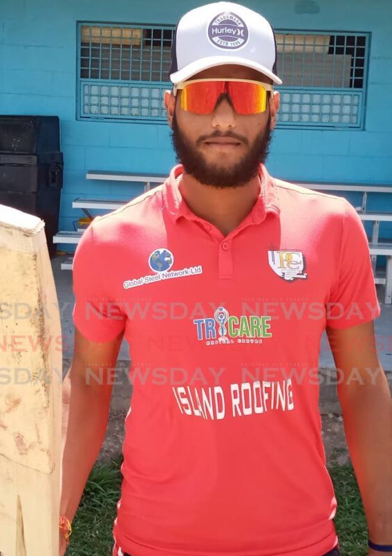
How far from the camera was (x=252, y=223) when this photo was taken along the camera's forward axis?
1.79 metres

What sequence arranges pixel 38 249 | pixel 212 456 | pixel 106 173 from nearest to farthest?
pixel 38 249
pixel 212 456
pixel 106 173

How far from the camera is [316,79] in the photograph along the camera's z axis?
309 inches

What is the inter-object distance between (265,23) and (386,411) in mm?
973

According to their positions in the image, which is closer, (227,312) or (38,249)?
(38,249)

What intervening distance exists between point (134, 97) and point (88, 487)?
16.1ft

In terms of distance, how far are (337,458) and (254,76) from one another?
2.92m

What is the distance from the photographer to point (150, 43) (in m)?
7.82

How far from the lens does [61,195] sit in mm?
8048

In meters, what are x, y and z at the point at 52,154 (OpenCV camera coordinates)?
(-1.39, -1.19, 7.58)

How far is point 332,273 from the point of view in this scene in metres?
1.77

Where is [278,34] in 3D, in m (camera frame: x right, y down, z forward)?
(0.80, -2.37, 7.69)

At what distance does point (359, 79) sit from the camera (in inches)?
309

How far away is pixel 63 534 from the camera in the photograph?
5.89 feet

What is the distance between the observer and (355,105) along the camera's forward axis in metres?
7.87

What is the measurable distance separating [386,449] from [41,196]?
5975 millimetres

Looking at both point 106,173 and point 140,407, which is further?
point 106,173

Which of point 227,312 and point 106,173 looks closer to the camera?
point 227,312

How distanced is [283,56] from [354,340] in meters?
6.44

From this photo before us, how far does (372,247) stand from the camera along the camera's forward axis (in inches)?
256

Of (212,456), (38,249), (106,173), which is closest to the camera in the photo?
(38,249)

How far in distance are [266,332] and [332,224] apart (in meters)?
0.30

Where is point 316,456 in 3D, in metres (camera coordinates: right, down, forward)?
(0.28, 0.41, 1.79)
